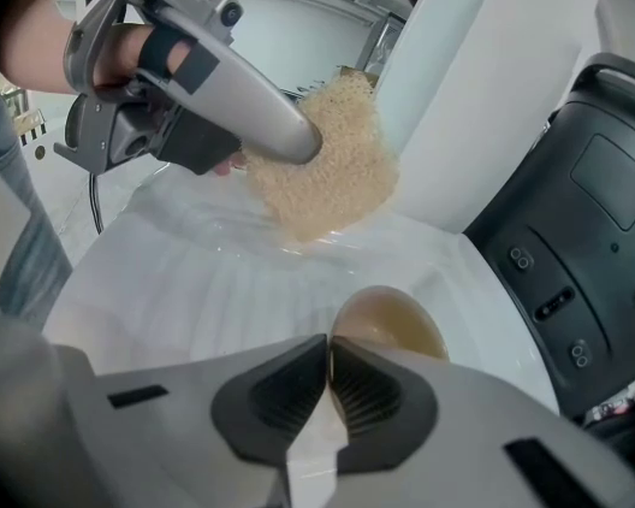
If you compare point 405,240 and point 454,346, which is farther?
point 405,240

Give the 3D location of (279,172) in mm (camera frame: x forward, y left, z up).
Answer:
(100, 23, 47)

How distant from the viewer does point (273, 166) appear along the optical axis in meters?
0.097

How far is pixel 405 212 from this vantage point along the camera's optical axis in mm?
281

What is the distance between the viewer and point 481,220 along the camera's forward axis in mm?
327

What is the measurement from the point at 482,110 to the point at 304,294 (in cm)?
33.4

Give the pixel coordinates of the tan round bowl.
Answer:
[391, 317]

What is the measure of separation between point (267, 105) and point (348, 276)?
0.173m

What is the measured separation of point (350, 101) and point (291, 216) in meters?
0.077

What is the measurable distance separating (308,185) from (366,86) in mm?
66

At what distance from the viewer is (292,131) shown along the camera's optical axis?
0.076 m

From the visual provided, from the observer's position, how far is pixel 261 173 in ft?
0.328

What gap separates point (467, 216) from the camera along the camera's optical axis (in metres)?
0.290

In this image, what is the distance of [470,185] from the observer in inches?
9.41

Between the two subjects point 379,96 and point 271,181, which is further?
point 379,96

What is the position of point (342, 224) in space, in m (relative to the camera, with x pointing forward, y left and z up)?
(0.123, -0.017, 0.020)

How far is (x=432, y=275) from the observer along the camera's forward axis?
225 millimetres

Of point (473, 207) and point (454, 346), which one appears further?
point (473, 207)
